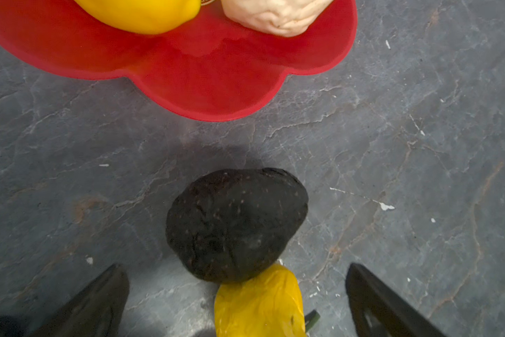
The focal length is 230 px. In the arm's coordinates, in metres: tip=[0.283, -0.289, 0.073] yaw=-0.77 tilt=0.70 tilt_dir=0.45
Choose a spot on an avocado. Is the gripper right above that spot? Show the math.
Avocado: pixel (237, 223)
Spot straight below the gripper: (225, 263)
Offset right in the picture ~ 0.005 m
Offset up in the picture ~ 0.017 m
Picture right, in the arm's axes = (cos(yaw), sin(yaw)) = (cos(-0.77), sin(-0.77)) = (0.718, -0.696)
Picture up, in the arm's axes = (-sin(yaw), cos(yaw)) = (0.696, 0.718)
Move = offset right * picture right + offset up * picture up = 0.005 * (0.718, -0.696) + 0.017 * (0.696, 0.718) = (0.015, 0.009) m
Goal = tip + move = (0.283, -0.289) + (0.015, 0.009) = (0.298, -0.280) m
Distance to move = sqrt(0.015**2 + 0.009**2) = 0.017 m
Lined up (within 0.02 m)? 0.017 < 0.02, so yes
